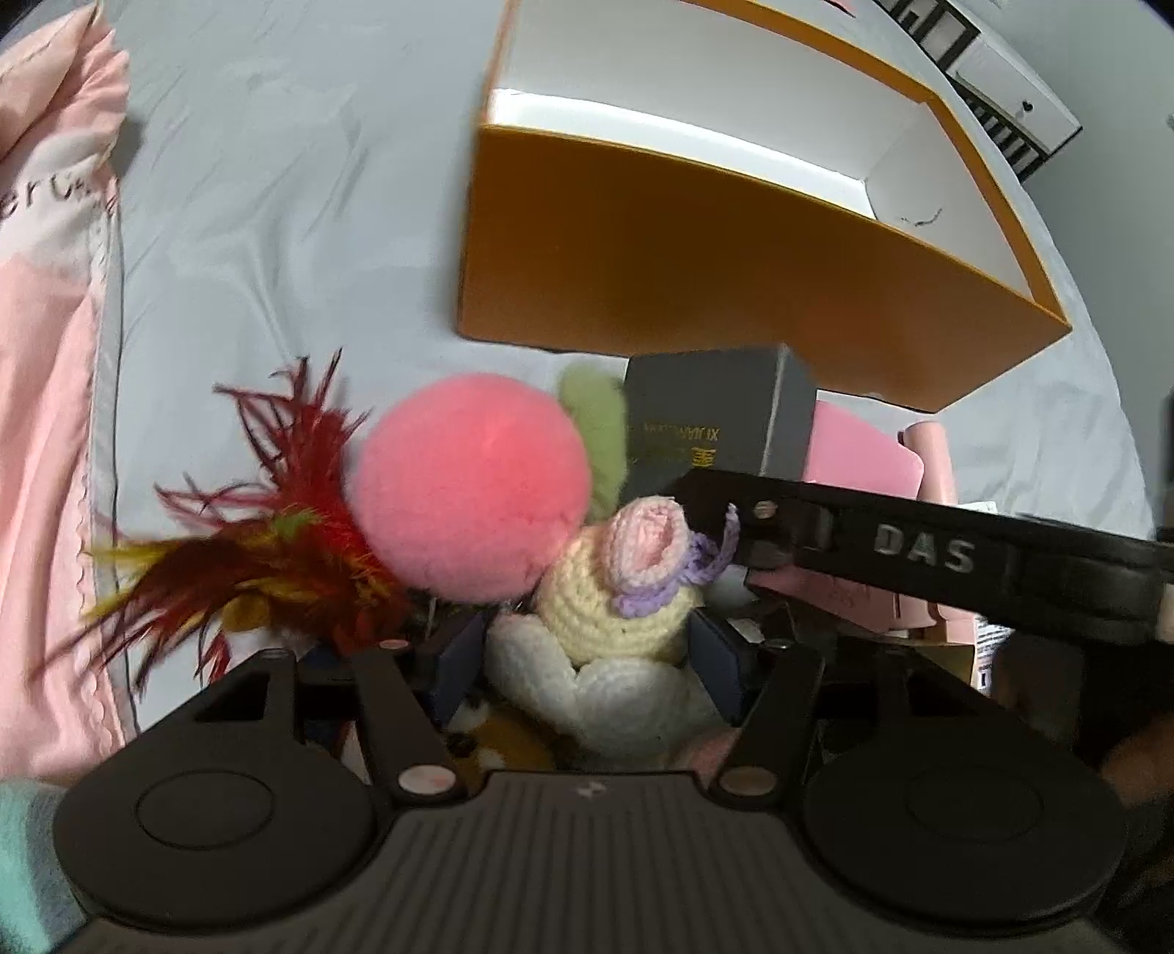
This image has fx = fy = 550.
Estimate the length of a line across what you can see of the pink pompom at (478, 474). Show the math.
Real span ≈ 7.0 cm
Edge pixels: (397, 576), (544, 393)
Span in pixels = √((544 − 397)² + (576 − 393)²) = 235 px
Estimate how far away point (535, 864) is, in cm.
4.7
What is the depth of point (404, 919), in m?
0.037
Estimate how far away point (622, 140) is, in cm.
29.9
